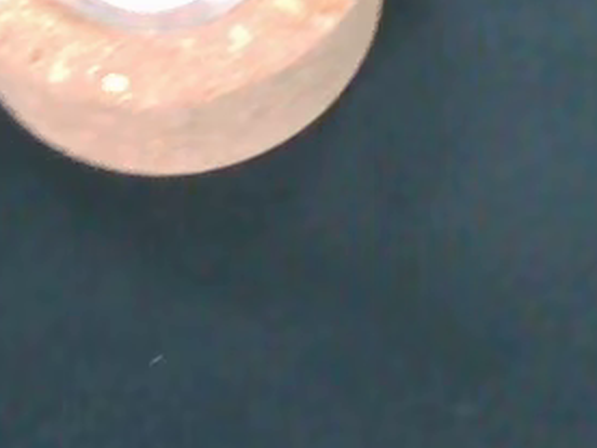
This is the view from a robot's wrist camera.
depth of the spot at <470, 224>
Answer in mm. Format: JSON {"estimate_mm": 232}
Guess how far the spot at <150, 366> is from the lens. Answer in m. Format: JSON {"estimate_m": 0.222}
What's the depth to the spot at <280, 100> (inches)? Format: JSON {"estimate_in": 8.7}
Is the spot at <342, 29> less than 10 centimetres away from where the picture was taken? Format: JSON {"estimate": false}
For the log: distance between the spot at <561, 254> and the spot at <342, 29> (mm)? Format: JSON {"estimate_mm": 54}
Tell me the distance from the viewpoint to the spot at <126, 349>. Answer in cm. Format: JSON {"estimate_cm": 22.3}
